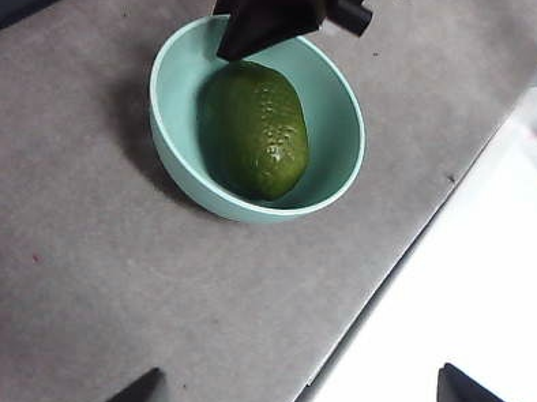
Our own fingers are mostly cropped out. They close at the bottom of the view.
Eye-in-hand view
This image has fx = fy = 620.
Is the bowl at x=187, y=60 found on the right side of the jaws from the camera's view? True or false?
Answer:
False
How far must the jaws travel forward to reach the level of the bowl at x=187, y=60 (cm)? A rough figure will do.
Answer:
25 cm
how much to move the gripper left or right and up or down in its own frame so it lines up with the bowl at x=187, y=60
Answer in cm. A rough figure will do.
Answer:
7 cm to the left / 4 cm up
